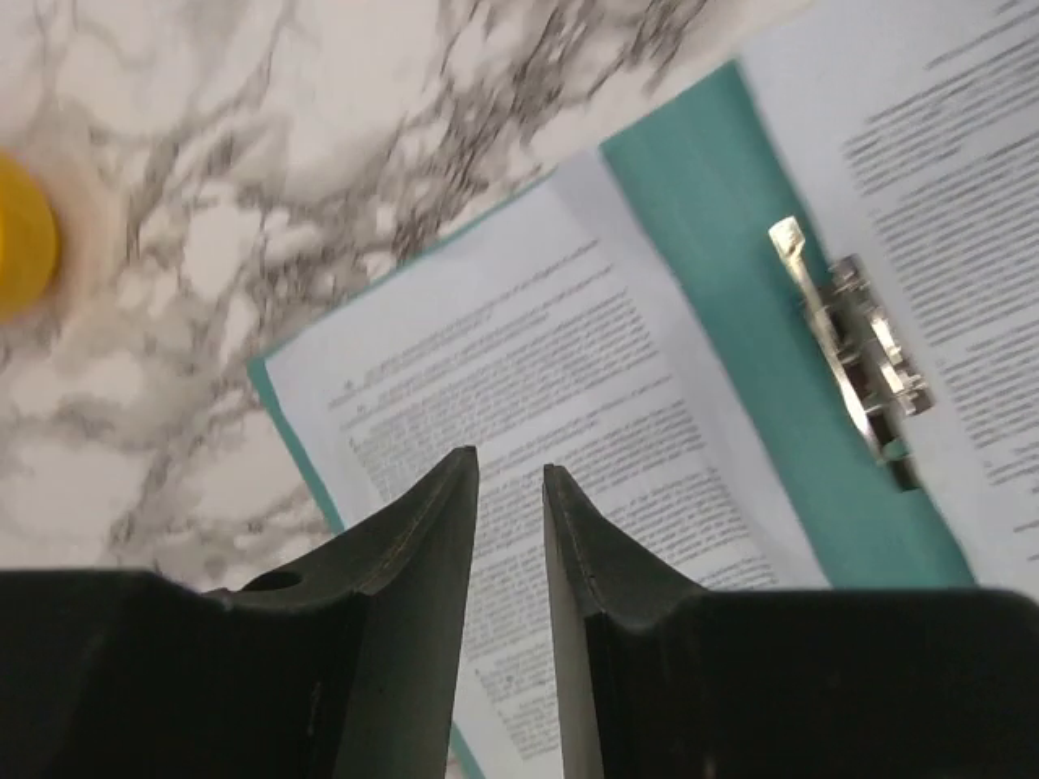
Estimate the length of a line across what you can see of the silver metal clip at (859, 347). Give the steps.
Real size ≈ 2.9 cm
Endpoints: (829, 363), (894, 331)
Apparent size = √((894 − 829)² + (363 − 331)²) = 72 px
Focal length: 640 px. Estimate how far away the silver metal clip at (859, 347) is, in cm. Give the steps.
Depth = focal length × real size ÷ apparent size = 640 × 2.9 ÷ 72 = 25.8 cm
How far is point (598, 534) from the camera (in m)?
0.10
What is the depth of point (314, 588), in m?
0.08
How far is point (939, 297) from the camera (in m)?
0.27
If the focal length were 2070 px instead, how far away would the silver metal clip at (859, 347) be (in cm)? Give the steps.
Depth = focal length × real size ÷ apparent size = 2070 × 2.9 ÷ 72 = 83.4 cm
